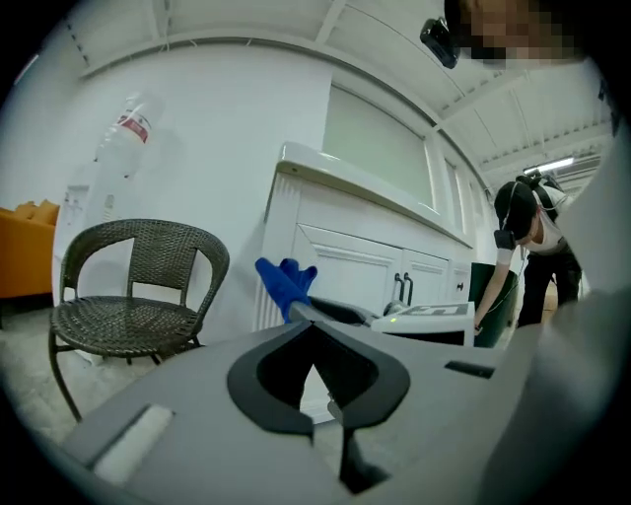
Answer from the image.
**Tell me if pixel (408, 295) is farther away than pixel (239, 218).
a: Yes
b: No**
b

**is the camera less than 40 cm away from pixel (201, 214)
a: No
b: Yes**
a

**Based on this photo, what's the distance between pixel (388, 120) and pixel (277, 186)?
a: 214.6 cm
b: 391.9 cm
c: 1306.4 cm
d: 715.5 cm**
a

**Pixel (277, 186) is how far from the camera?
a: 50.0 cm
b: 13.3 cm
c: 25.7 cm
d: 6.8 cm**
c

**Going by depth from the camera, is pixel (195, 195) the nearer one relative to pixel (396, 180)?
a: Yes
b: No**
a

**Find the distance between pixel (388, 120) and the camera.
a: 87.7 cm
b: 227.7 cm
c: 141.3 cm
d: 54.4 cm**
c

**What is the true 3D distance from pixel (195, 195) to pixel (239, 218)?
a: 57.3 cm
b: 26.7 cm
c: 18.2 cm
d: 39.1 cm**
b

